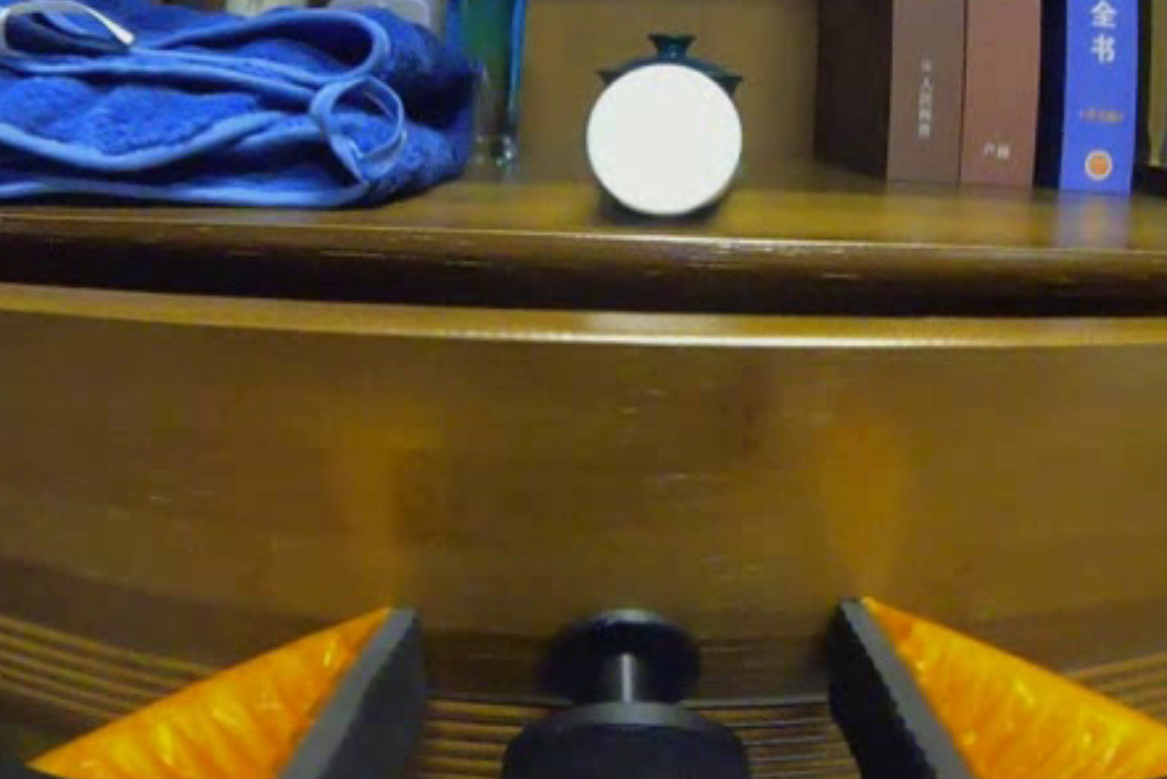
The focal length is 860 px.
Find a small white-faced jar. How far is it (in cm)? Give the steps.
Position in the image: (664, 133)
Edge pixels: (584, 128), (743, 128)
Size in the image = 743 − 584 = 159 px
Physical size ≈ 3.8 cm
Distance = focal length × physical size / size in the image = 860 × 3.8 / 159 = 20.6 cm
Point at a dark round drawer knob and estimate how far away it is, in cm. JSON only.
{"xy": [624, 748], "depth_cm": 11.2}
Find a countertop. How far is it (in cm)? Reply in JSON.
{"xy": [854, 238], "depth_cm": 18.7}
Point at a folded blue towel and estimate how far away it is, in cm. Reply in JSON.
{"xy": [167, 101], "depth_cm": 20.7}
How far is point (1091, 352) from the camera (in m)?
0.134
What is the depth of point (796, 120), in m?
0.524
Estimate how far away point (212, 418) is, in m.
0.134
